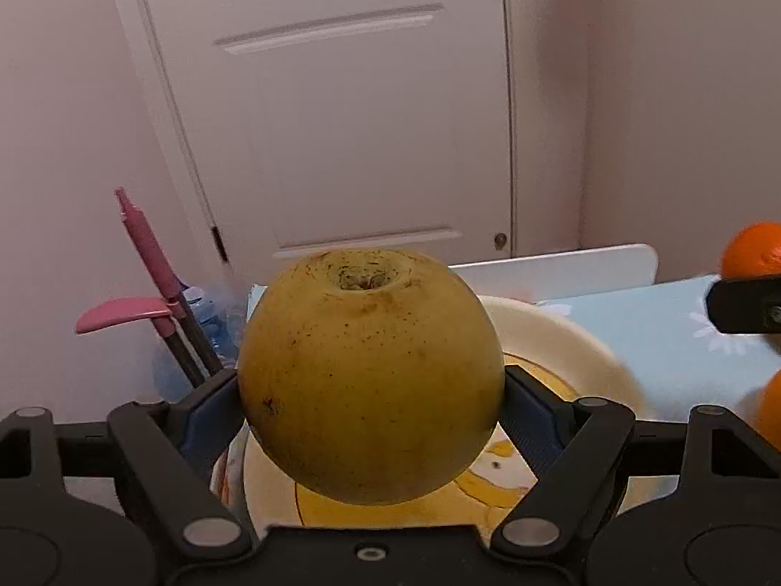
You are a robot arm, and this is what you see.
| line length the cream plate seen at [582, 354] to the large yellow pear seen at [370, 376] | 0.207 metres |
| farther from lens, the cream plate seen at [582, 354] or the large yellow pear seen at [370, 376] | the cream plate |
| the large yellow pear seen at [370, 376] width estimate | 0.067 metres |
